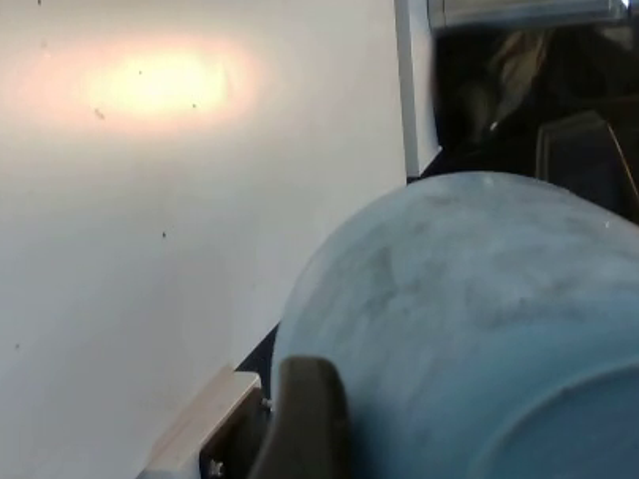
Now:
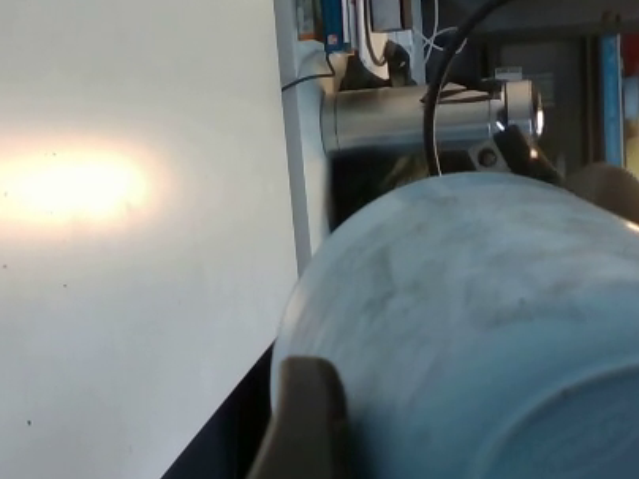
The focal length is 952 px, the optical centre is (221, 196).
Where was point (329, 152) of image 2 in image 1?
[435, 30]
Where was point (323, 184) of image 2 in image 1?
[428, 65]
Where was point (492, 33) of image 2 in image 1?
out of view
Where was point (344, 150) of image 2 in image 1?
[450, 28]
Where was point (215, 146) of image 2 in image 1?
[328, 1]
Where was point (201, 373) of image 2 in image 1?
[314, 229]
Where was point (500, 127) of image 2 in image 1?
out of view
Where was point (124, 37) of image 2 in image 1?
out of view
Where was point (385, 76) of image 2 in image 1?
out of view
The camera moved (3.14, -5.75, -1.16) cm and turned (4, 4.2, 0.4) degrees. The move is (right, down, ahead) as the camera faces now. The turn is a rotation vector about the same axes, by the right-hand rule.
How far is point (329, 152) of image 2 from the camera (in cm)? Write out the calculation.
In image 1: (435, 30)
Lens distortion: small
With the camera's turn undone = (435, 30) rotated by (-4, -4.2, -0.4) degrees = (360, 98)
Disparity in y = 98 - 152 = -54 px
Pixels from centre = 98 - 196 = -98 px
Depth = (focal length * move down - pixels from centre * move ahead) / disparity = (952 * (-5.75) - (-98) * (-1.16)) / (-54) = (-5474 - 113.68) / (-54) = -5587.68 / (-54) = 103.5 cm
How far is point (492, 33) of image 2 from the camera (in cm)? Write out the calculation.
In image 1: out of view, so can't triangulate
Depth ≈ 210.4 cm
